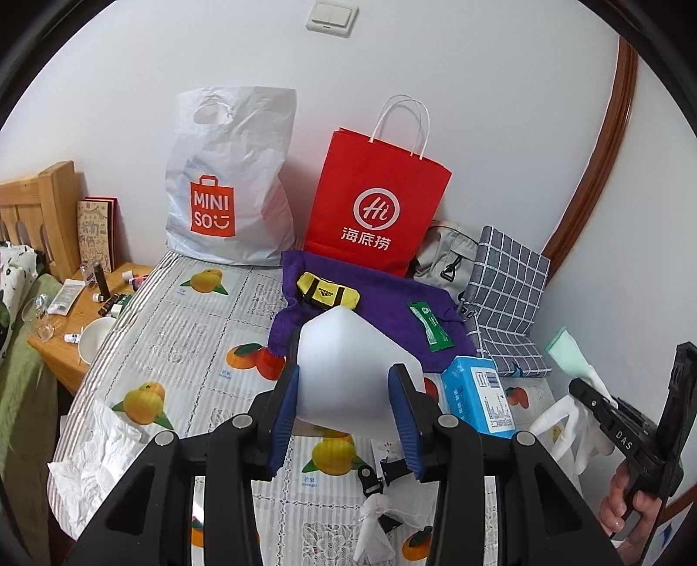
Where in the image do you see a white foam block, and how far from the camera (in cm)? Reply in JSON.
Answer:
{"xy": [348, 370], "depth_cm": 10.7}

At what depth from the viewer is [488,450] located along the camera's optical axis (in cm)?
6.3

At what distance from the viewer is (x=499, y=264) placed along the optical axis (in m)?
0.499

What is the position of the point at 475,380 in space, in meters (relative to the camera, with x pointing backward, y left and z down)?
(-0.364, -0.202, 0.120)

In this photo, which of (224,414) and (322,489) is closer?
(322,489)

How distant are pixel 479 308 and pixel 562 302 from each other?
0.385m

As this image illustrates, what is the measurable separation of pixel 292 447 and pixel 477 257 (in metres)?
0.486

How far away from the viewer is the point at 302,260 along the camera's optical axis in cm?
49.1

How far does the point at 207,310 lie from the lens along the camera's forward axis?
384mm

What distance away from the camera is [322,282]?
478mm

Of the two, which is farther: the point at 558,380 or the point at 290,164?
the point at 558,380

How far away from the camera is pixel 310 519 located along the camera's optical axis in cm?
21.9

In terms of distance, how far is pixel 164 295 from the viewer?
1.225ft

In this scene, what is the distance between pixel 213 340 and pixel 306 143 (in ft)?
1.386

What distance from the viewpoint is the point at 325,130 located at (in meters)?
0.468

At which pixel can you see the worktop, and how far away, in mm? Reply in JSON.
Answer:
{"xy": [183, 348], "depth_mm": 324}

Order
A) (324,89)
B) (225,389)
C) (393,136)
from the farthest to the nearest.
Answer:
(393,136) → (324,89) → (225,389)

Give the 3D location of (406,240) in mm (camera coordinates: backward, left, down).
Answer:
(-516, -125, -123)

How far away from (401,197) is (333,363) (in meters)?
0.423
